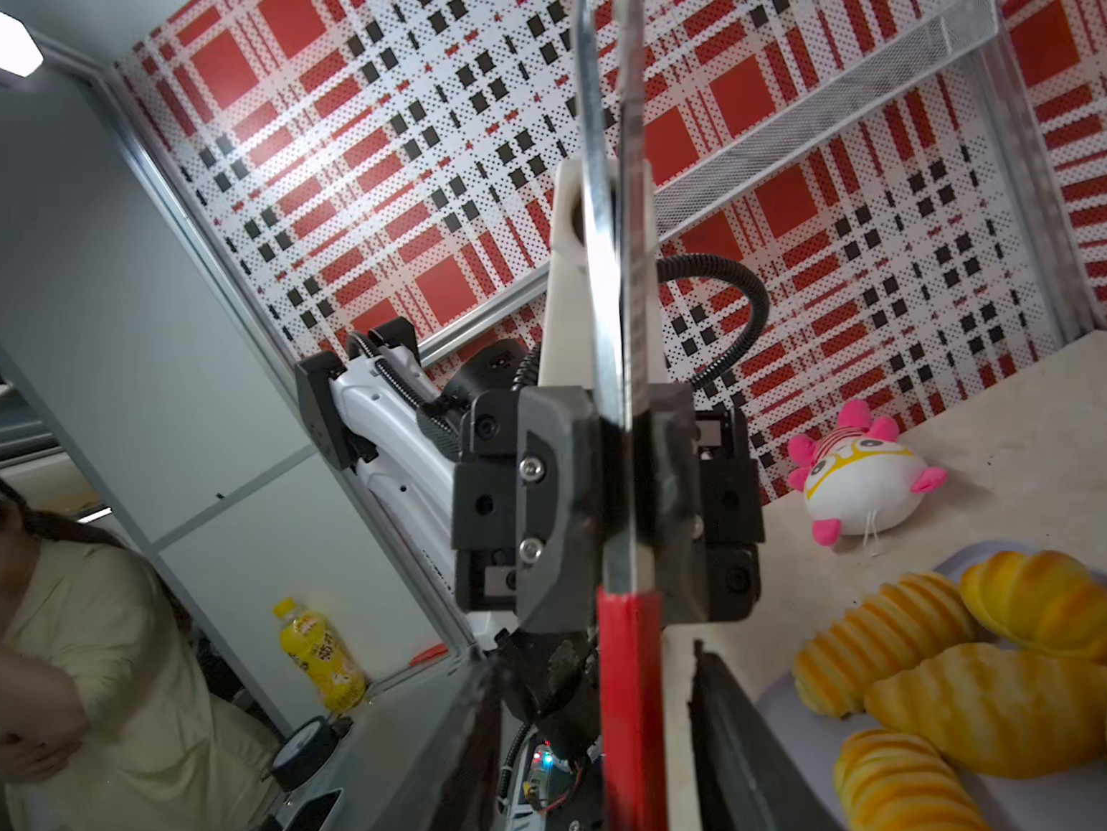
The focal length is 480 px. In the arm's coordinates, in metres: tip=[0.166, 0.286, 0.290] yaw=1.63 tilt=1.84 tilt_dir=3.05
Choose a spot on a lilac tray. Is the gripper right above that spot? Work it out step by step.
Lilac tray: at (1072, 814)
Spot straight below the gripper: below the image
Offset right in the image ≈ 0.148 m
Offset up in the image ≈ 0.132 m
Image right, in the arm's axes = (cos(yaw), sin(yaw)) = (cos(1.63), sin(1.63)) = (-0.059, 0.998)
Image up, in the arm's axes = (-sin(yaw), cos(yaw)) = (-0.998, -0.059)
Move = offset right × image right + offset up × image up = 0.148 × (-0.059, 0.998) + 0.132 × (-0.998, -0.059) = (-0.140, 0.140) m
Goal = tip + move = (0.166, 0.286) + (-0.140, 0.140) = (0.026, 0.426) m
Length of the move = √((-0.140)² + 0.140²) = 0.198 m
Lined up (within 0.02 m)? 0.198 ≥ 0.02, so no
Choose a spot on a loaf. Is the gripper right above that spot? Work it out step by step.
Loaf: at (910, 620)
Spot straight below the gripper: below the image
Offset right in the image ≈ 0.153 m
Offset up in the image ≈ 0.248 m
Image right, in the arm's axes = (cos(yaw), sin(yaw)) = (cos(1.63), sin(1.63)) = (-0.059, 0.998)
Image up, in the arm's axes = (-sin(yaw), cos(yaw)) = (-0.998, -0.059)
Move = offset right × image right + offset up × image up = 0.153 × (-0.059, 0.998) + 0.248 × (-0.998, -0.059) = (-0.257, 0.138) m
Goal = tip + move = (0.166, 0.286) + (-0.257, 0.138) = (-0.091, 0.424) m
Length of the move = √((-0.257)² + 0.138²) = 0.292 m
Lined up (within 0.02 m)? 0.292 ≥ 0.02, so no
